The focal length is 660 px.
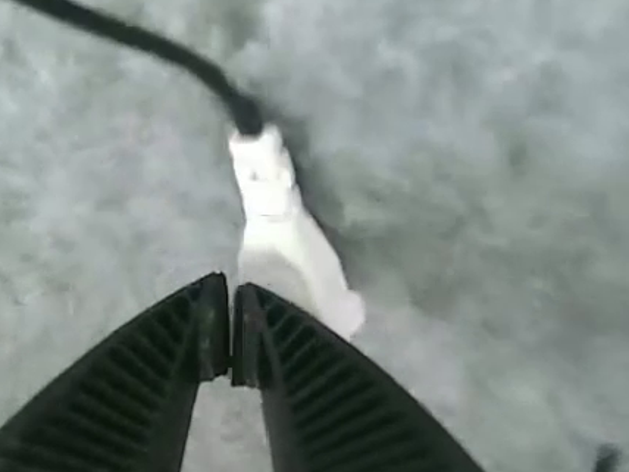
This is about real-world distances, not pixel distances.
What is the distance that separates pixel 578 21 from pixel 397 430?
0.197ft

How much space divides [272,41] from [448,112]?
29 mm

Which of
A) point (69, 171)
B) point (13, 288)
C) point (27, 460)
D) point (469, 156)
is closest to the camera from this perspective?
point (27, 460)

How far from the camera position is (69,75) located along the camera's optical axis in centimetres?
11.1

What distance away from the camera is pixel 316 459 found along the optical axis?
8.9cm

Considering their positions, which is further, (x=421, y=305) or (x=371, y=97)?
(x=421, y=305)

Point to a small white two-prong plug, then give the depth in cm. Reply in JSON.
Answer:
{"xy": [282, 227], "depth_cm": 11.3}

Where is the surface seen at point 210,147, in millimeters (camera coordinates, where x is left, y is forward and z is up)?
(18, 114, 15)

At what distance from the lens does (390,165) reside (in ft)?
0.35

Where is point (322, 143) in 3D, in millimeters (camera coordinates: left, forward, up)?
(-1, 108, 15)

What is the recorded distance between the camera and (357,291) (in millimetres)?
127

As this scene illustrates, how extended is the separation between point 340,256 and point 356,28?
4.3 cm

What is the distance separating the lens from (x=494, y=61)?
94 mm

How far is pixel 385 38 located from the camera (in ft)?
0.31

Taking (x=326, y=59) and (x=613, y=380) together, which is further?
(x=613, y=380)

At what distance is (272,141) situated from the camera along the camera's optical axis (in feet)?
0.35

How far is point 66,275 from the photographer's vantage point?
0.471 feet

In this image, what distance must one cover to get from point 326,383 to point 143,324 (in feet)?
0.10
